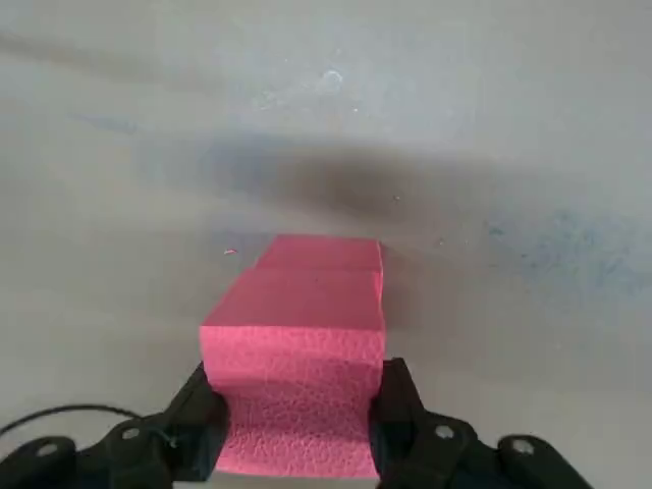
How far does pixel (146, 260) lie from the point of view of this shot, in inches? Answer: About 10.0 inches
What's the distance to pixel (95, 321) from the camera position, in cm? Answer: About 27.1 centimeters
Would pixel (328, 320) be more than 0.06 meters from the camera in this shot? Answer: Yes
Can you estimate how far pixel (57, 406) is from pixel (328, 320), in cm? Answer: About 28.7 centimeters
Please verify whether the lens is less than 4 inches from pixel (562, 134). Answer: No
